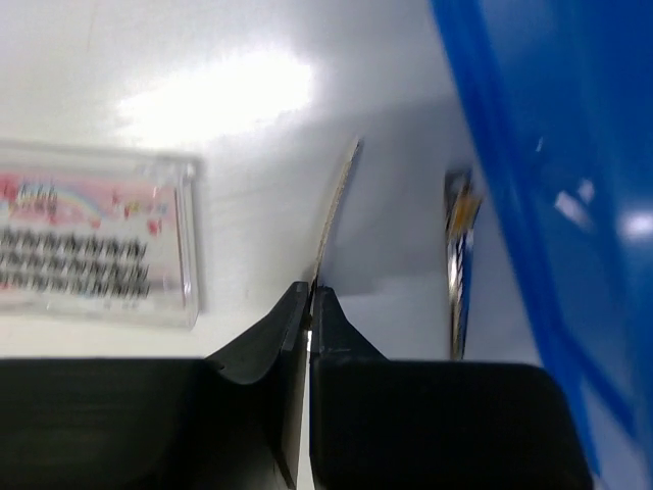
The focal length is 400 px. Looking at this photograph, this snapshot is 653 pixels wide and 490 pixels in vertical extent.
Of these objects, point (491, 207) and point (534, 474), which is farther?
point (491, 207)

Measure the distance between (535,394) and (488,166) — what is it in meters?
0.110

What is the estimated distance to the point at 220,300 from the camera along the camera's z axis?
15.7cm

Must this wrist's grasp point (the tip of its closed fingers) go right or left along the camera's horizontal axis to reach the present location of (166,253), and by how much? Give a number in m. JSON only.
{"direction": "left", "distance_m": 0.054}

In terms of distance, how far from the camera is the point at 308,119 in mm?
127

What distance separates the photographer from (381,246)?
144 millimetres

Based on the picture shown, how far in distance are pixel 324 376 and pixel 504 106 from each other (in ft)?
0.381

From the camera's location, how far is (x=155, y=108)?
12.8cm

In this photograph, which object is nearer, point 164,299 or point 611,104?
point 611,104

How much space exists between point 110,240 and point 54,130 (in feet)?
0.135

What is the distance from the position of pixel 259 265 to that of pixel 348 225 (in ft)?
0.121

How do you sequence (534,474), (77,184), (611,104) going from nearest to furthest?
(534,474)
(611,104)
(77,184)

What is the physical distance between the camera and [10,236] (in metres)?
0.150

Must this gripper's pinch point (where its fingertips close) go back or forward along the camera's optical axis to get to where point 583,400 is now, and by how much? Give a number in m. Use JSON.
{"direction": "forward", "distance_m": 0.018}

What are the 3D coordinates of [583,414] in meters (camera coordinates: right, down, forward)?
(0.111, 0.072, 0.171)

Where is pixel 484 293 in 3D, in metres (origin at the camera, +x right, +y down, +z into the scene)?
(0.059, 0.017, 0.149)

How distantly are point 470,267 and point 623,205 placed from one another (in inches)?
2.08

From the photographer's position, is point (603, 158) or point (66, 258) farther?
point (66, 258)

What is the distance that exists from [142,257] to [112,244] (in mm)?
12

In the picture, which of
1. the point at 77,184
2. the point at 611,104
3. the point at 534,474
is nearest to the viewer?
the point at 534,474

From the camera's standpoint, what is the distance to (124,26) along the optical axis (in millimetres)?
118

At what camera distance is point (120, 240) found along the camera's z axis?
0.148 meters

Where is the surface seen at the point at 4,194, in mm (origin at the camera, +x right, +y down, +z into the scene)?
(-116, -20, 143)

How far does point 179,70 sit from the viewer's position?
123mm

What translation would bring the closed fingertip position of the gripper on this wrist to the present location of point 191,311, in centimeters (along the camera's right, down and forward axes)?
(-4.8, 0.9, 1.1)

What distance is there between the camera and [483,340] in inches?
6.23

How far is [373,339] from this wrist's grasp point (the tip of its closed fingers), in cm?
3.4
